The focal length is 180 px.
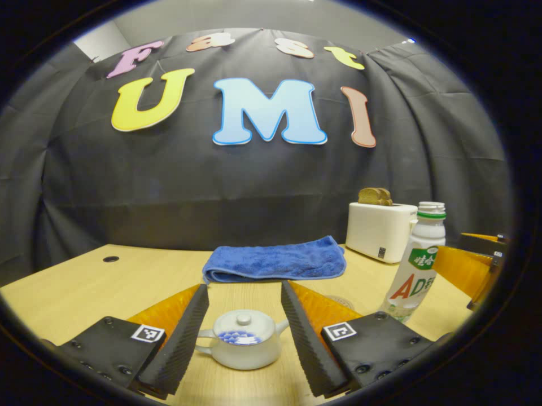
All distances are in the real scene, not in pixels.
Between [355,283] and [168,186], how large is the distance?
2.013 ft

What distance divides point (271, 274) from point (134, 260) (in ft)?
1.366

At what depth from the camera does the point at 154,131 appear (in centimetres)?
49.4

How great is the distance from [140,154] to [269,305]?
636 mm

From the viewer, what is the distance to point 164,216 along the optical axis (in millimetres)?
533

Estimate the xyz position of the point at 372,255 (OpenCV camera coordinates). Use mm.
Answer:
(307, 171, 460)

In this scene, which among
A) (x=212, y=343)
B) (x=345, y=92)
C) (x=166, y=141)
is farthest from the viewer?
(x=345, y=92)

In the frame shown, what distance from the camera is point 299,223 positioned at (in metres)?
0.624

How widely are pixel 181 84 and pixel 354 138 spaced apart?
2.378ft

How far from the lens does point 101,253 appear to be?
0.402 metres

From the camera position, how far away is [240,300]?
28.7 cm

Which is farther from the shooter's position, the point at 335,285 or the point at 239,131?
the point at 239,131

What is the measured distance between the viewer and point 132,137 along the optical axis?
47.2cm

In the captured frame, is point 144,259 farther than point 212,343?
Yes

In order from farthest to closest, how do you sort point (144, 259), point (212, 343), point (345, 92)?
point (345, 92)
point (144, 259)
point (212, 343)

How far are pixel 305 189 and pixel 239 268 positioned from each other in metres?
0.372

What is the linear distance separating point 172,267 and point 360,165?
76.4cm

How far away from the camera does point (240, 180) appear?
57.0cm

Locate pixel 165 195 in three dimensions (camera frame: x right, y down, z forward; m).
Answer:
(-0.344, -0.030, 0.526)

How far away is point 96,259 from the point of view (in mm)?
343

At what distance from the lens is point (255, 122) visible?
1.855 ft

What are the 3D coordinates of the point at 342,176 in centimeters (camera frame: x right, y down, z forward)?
(27.1, -11.1, 64.1)

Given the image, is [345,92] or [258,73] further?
[345,92]
